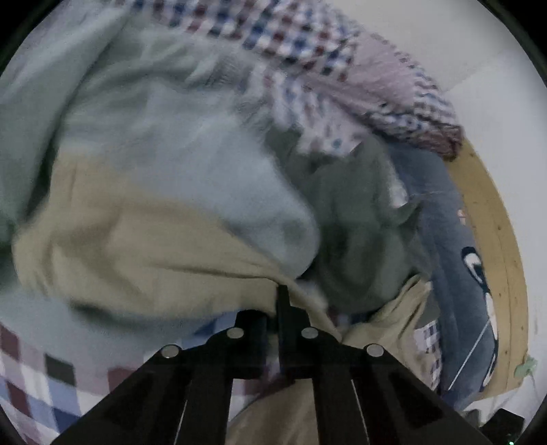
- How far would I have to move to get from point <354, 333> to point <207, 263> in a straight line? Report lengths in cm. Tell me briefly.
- The distance of point <354, 333> from point <207, 263> is about 17.7 cm.
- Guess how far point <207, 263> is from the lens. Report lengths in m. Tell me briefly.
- Point <207, 263> sits 0.125 m from the camera.
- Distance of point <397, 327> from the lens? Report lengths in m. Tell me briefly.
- Seen from the camera, point <397, 327> lies at a depth of 0.220 m.
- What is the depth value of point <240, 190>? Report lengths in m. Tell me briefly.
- In camera coordinates, point <240, 190> has a depth of 0.149 m.
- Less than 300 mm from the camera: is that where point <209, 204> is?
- Yes.
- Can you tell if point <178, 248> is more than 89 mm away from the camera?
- Yes.
